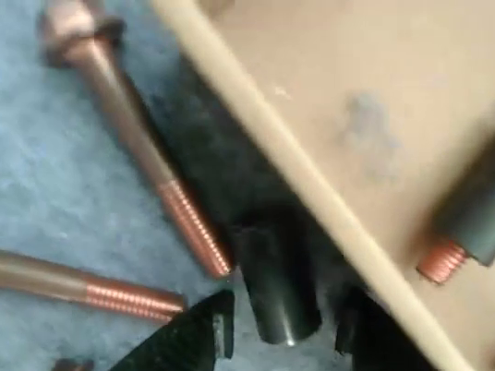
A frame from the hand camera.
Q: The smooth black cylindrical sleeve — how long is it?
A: Around 0.035 meters.
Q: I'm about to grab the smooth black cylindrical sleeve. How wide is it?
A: Around 0.018 meters.
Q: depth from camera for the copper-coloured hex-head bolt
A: Around 0.101 meters.
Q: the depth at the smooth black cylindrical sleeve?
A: Around 0.104 meters.
